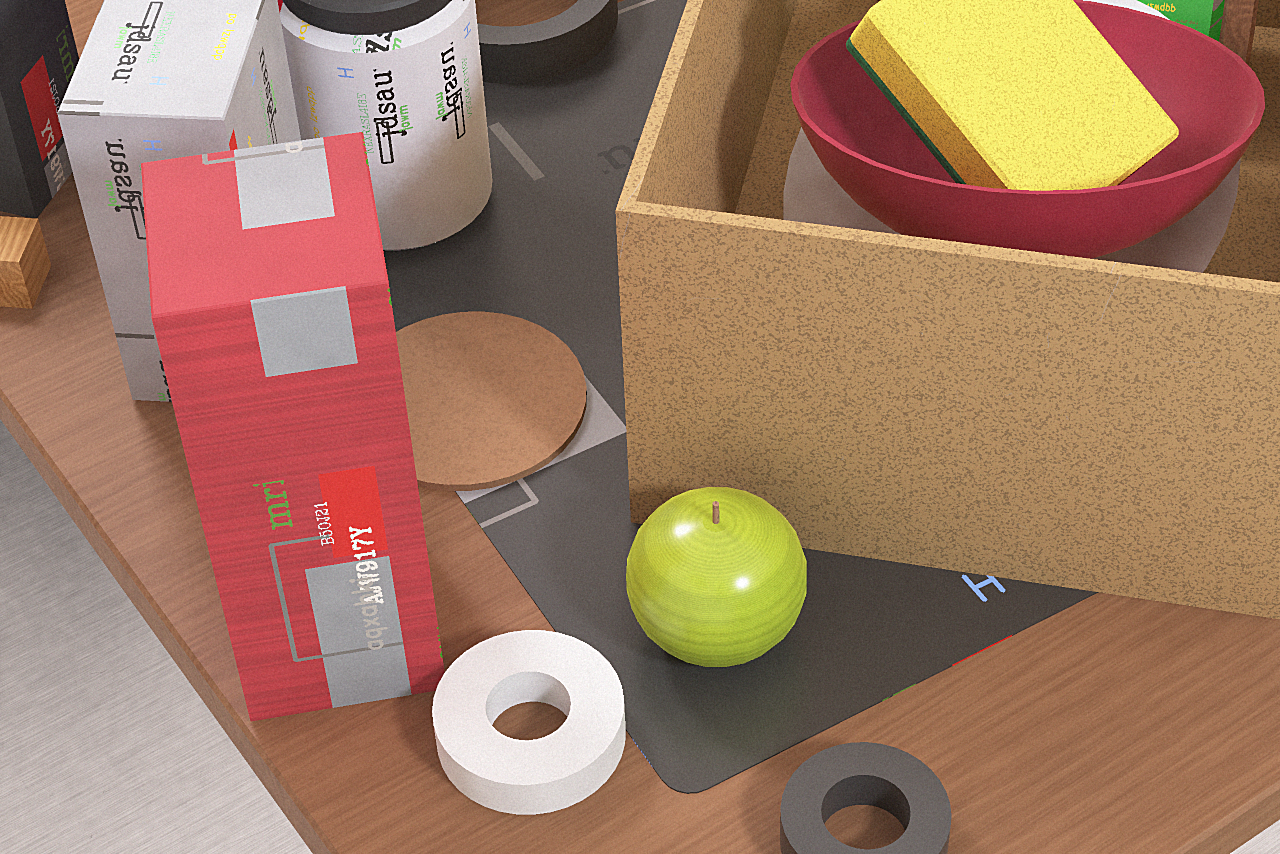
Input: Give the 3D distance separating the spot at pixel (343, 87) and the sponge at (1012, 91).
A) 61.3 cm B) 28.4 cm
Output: B
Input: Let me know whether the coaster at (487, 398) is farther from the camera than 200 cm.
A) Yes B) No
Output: B
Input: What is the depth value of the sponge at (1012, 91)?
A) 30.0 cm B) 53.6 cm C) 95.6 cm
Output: C
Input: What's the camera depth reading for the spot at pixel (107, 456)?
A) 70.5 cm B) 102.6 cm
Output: B
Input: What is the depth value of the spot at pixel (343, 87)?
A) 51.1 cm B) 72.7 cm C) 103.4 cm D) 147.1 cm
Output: C
